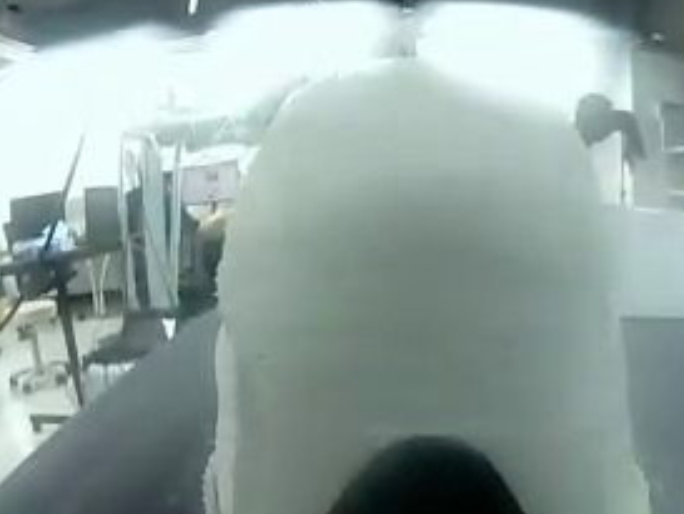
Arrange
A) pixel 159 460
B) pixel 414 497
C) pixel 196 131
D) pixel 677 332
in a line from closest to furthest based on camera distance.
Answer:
pixel 414 497
pixel 159 460
pixel 677 332
pixel 196 131

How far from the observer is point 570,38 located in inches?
175.23

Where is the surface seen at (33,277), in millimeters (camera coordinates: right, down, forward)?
(-1278, 11, 1935)

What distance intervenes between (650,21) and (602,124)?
1312 mm

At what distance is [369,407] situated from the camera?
0.069m

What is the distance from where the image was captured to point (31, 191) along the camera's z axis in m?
4.354

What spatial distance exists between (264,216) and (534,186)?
1.49 inches

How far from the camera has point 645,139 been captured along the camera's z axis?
4.520 metres

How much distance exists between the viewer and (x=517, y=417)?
69 millimetres

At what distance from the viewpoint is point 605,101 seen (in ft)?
14.483

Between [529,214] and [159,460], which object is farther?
[159,460]

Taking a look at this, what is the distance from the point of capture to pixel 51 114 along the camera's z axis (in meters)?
4.339

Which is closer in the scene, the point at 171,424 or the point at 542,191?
the point at 542,191

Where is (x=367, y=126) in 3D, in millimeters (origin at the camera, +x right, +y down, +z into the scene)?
(3, -19, 75)

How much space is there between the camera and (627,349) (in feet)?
1.072

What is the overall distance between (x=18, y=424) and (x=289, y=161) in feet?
8.582

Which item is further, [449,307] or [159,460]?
[159,460]

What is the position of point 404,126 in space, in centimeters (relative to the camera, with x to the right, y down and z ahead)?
(0.8, -1.9, 7.4)

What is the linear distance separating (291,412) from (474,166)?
42 mm

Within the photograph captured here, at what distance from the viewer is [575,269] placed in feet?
0.231

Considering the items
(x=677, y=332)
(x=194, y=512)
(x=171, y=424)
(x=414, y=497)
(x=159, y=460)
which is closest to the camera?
(x=414, y=497)

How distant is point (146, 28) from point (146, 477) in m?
5.062

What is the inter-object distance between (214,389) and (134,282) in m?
2.041
